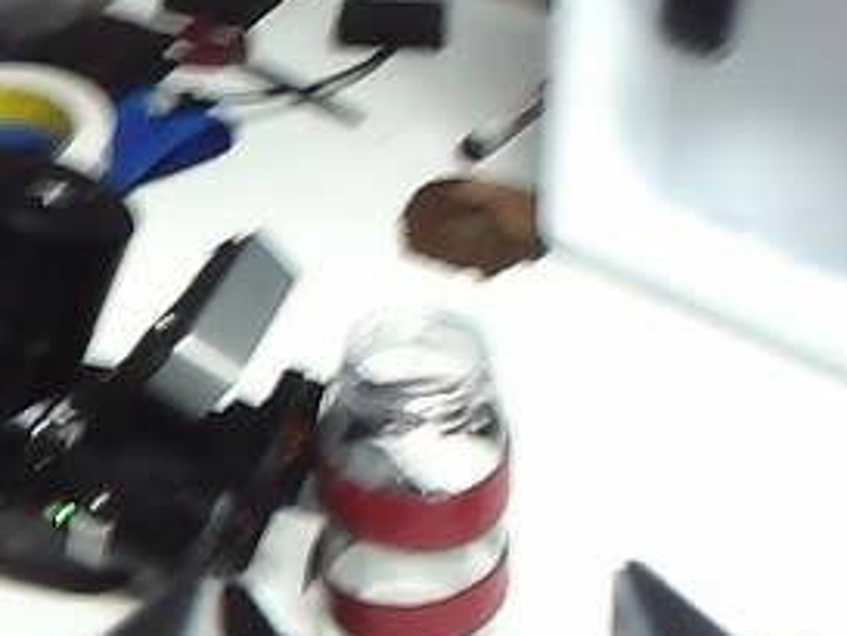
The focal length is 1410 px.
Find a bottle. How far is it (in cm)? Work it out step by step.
Pixel: (411, 566)
Edge pixels: (324, 508), (504, 508)
Size in the image = 504 - 324 = 180 px
Physical size ≈ 5.6 cm
Depth = focal length × physical size / size in the image = 1410 × 5.6 / 180 = 43.9 cm
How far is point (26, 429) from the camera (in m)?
0.48
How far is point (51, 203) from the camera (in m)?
0.46
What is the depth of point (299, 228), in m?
0.74
